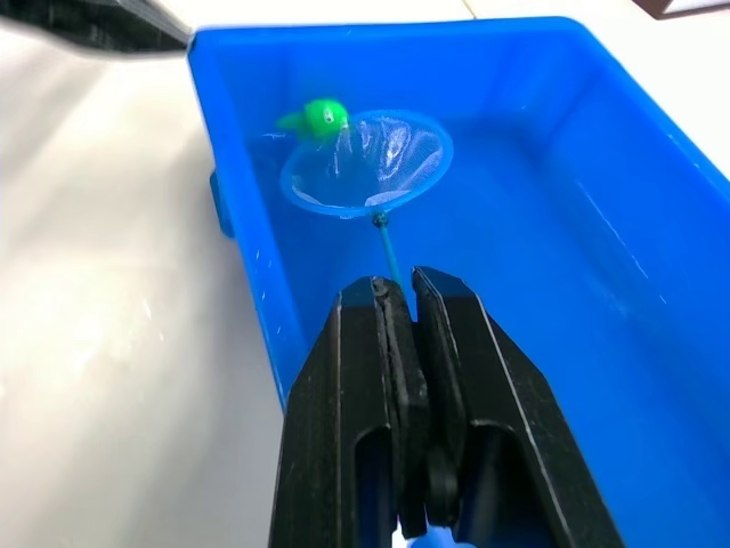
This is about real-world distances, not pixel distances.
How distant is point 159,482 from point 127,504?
0.037ft

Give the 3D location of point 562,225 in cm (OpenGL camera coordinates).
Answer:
(10.7, 2.4, -24.2)

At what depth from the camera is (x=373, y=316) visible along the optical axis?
2.80 inches

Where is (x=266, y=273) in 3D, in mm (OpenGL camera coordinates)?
(-29, -1, -130)

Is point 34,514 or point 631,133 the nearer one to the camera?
point 34,514

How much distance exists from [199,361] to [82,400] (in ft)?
0.141

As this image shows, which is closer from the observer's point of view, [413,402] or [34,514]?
[413,402]

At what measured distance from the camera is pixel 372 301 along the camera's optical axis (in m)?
0.075

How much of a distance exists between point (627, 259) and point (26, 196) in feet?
0.973

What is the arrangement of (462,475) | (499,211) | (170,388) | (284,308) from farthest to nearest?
(499,211) > (170,388) > (284,308) > (462,475)

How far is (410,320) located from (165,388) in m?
0.135

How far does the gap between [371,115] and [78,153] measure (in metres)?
0.153

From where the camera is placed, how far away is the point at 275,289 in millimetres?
127

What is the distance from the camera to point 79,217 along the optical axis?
0.683ft

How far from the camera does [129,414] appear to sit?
0.545 feet

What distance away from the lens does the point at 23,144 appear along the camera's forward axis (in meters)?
0.225

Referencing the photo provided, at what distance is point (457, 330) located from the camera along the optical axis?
6.8 centimetres

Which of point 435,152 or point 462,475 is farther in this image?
point 435,152

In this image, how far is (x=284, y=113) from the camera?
22.2 cm

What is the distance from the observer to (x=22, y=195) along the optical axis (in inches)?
8.21

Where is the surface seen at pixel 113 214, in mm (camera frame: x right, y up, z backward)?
(-120, 27, -212)

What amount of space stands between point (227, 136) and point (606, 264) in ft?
0.633

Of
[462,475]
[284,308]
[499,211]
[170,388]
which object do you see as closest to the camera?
[462,475]
